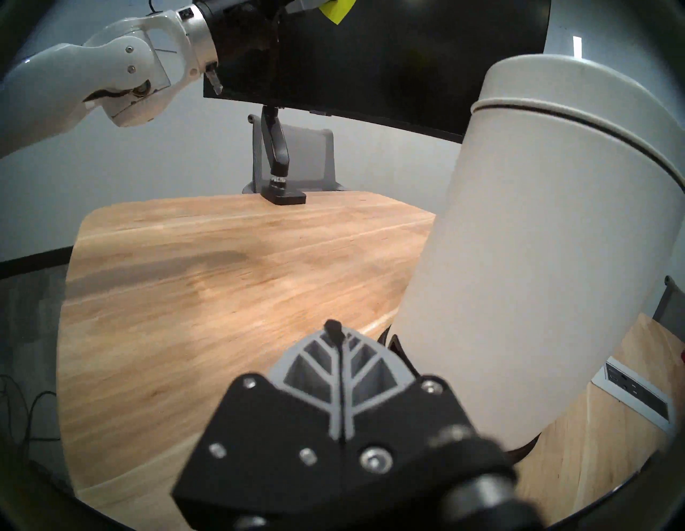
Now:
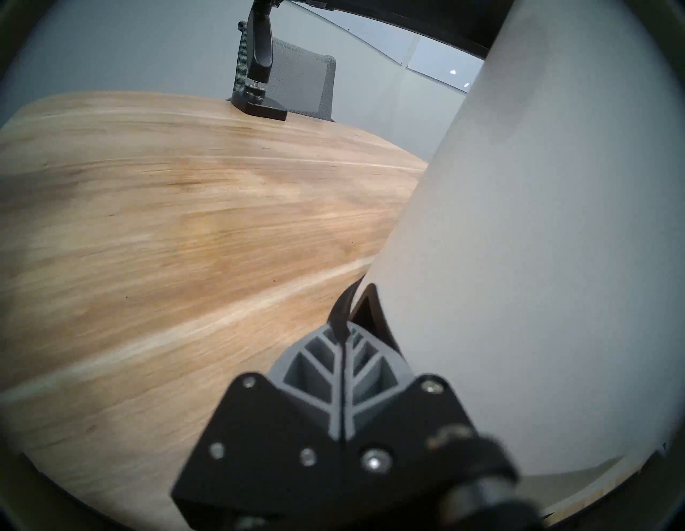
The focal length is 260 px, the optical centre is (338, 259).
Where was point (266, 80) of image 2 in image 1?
[285, 174]
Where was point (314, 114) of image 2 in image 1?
[321, 182]
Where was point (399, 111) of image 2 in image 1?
[393, 156]
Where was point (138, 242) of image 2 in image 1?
[257, 326]
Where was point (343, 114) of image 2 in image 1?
[344, 168]
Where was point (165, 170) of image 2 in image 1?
[248, 272]
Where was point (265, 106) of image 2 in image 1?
[289, 196]
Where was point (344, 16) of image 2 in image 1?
hidden
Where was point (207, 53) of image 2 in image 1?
[217, 136]
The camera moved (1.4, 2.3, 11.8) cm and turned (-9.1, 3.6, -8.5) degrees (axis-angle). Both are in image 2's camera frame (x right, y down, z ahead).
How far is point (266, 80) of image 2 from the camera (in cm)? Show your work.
Match in image 1: (285, 174)
Lens distortion: too large to triangulate
Depth by eye ≈ 50.4 cm
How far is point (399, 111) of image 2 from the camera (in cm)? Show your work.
Match in image 1: (393, 156)
Lens distortion: small
Without the rotation = (393, 156) rotated by (9.1, -3.6, 8.5) degrees = (398, 116)
Shift in y = 116 − 111 = 5 px, too small to triangulate
Depth by eye ≈ 261.0 cm
